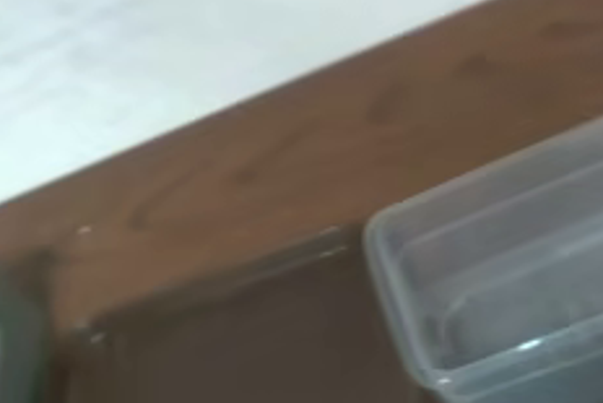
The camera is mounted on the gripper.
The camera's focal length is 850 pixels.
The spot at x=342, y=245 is 0 millimeters above the work surface.
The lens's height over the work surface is 483 millimeters.
